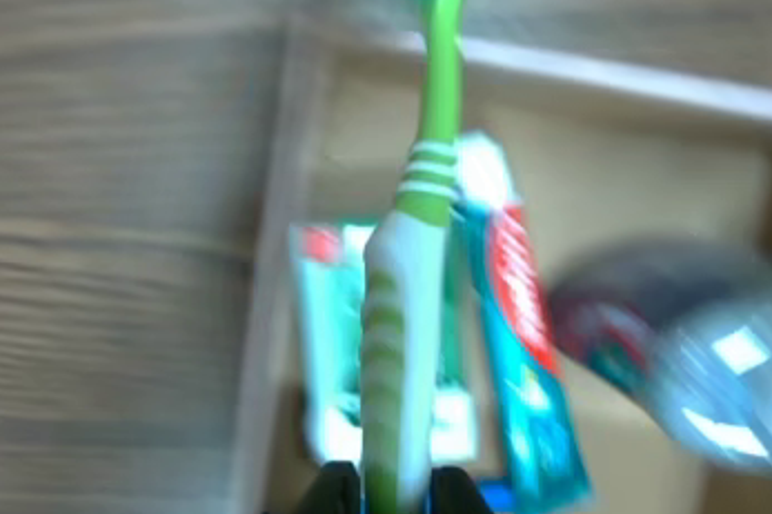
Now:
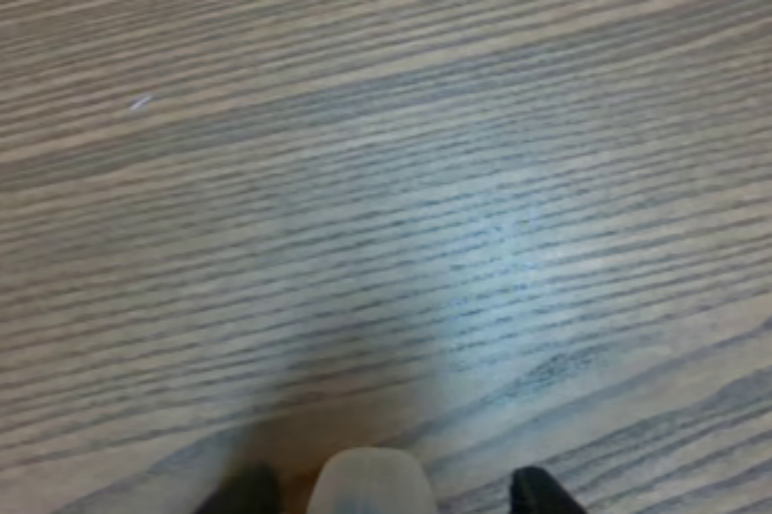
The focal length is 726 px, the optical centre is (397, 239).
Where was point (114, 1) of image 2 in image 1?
out of view
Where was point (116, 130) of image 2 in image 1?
out of view
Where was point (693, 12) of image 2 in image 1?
out of view
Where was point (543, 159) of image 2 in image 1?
out of view
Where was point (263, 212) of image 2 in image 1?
out of view
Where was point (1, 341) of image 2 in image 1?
out of view
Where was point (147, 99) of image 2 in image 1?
out of view
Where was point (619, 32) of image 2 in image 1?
out of view
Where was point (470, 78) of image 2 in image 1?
out of view
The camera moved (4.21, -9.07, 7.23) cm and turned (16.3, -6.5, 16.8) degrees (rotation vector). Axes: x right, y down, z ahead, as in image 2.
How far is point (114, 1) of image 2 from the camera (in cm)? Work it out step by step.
Match in image 1: out of view, so can't triangulate
Estimated depth ≈ 22.9 cm
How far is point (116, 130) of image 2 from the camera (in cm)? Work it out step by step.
Match in image 1: out of view, so can't triangulate
Estimated depth ≈ 22.2 cm
